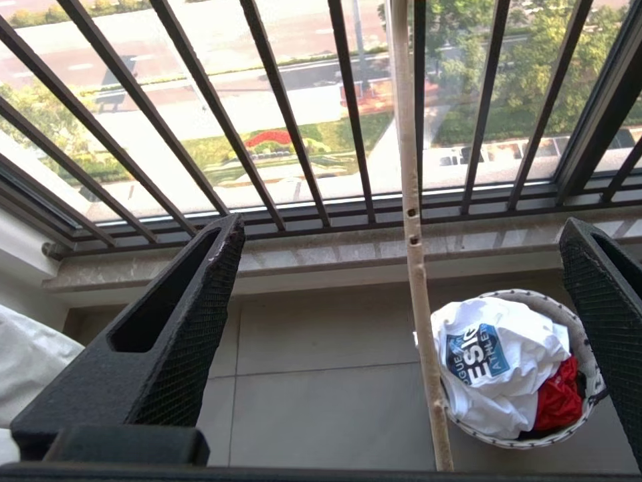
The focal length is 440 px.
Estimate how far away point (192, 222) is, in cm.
122.5
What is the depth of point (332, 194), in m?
1.151
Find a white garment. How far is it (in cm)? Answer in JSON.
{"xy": [505, 355], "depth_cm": 92.1}
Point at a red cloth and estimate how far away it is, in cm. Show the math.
Pixel: (559, 401)
Endpoints: (556, 429), (565, 360)
Size in pixels = √((565 - 556)² + (429 - 360)²) = 70 px
Physical size ≈ 14.8 cm
Depth = focal length × physical size / size in pixels = 440 × 14.8 / 70 = 93.0 cm
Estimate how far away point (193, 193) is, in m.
1.108
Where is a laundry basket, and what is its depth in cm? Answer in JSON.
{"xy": [524, 294], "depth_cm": 106.2}
